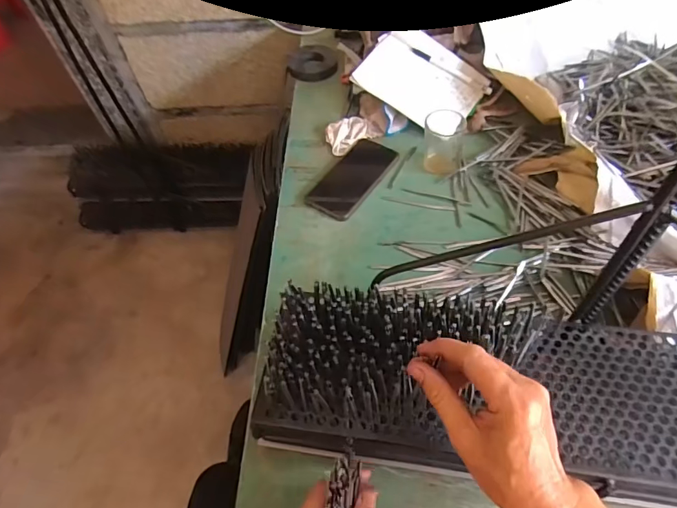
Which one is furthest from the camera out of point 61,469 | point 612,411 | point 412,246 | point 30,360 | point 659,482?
point 30,360

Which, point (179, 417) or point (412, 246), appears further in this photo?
point (179, 417)

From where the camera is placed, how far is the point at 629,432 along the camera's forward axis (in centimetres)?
35.8

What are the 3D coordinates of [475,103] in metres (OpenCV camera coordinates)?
(0.238, -0.261, 0.745)

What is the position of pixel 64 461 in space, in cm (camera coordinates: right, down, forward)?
(-64.8, 49.0, 104.5)

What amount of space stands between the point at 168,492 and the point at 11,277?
2.735ft

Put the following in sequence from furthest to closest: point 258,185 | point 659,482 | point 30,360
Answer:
point 30,360 > point 258,185 > point 659,482

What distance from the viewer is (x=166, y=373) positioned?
1143mm

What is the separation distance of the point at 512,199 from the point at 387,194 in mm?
181

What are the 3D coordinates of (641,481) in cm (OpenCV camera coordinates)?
(24.0, 17.9, 33.6)

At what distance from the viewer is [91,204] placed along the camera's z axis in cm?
139.6

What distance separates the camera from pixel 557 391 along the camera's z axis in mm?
384

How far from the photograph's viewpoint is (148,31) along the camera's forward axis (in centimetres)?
107.1

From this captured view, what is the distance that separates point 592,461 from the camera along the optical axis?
0.34 m

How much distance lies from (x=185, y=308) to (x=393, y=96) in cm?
82.7

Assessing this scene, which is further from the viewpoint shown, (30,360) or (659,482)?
(30,360)

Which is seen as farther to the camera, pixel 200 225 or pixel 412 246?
pixel 200 225

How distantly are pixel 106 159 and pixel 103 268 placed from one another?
1.072 feet

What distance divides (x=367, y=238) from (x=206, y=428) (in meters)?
0.74

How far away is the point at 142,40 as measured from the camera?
1098mm

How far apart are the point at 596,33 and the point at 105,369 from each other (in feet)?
4.59

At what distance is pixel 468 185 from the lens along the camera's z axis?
25.67 inches

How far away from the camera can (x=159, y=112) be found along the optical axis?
1.27 m
